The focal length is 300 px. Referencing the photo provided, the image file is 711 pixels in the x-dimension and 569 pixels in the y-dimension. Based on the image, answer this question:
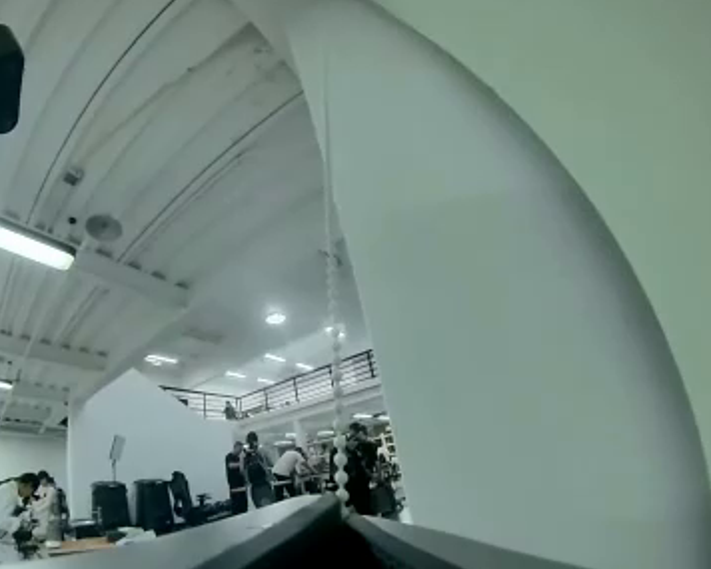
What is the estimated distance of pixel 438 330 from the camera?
0.851ft

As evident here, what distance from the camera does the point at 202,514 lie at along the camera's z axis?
313.0cm

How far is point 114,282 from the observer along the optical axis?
5.957 ft

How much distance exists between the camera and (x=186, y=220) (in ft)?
5.869

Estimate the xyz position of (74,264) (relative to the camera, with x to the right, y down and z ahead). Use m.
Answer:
(-1.828, -0.236, 1.576)

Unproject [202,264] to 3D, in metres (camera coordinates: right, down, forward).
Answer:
(-1.141, -0.186, 2.154)

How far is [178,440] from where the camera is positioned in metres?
3.563

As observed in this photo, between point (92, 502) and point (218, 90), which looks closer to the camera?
point (218, 90)

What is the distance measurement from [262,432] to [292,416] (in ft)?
1.744

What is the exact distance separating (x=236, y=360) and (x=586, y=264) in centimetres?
395.7

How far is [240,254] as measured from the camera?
217.6 centimetres

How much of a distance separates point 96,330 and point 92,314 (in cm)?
32.1

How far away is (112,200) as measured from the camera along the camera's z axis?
147.3cm

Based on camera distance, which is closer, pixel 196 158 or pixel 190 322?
pixel 196 158

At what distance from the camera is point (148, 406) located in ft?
11.493

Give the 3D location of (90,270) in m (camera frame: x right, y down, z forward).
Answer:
(-1.773, -0.189, 1.668)

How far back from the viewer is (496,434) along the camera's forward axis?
202 millimetres

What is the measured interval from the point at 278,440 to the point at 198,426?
1316mm

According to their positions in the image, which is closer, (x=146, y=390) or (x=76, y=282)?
(x=76, y=282)

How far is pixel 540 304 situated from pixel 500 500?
159mm

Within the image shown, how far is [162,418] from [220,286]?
292.0 centimetres

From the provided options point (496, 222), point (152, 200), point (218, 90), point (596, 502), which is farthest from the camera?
point (152, 200)

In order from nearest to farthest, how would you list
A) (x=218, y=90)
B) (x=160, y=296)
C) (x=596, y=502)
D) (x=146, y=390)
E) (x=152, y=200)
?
(x=596, y=502), (x=218, y=90), (x=152, y=200), (x=160, y=296), (x=146, y=390)
